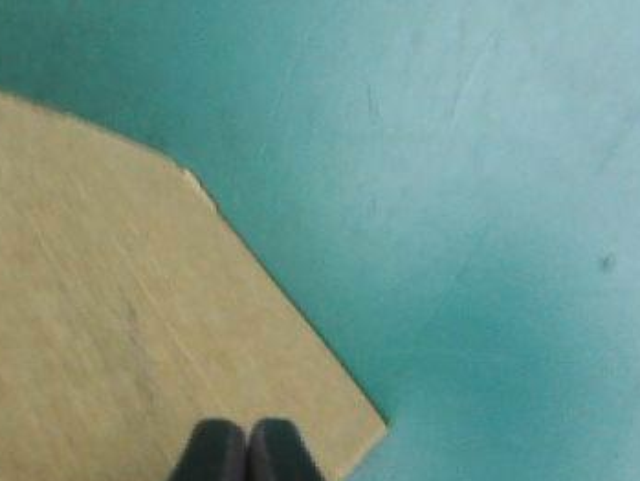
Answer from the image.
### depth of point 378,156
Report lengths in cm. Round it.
It's 25 centimeters away.

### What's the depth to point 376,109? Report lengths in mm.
Roughly 255 millimeters from the viewpoint.

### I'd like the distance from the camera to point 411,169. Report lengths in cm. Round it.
Estimated at 25 centimeters.

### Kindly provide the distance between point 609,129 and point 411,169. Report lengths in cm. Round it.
They're about 5 centimeters apart.

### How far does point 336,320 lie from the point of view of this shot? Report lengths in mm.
256 millimeters from the camera.

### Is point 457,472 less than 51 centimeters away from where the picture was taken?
yes

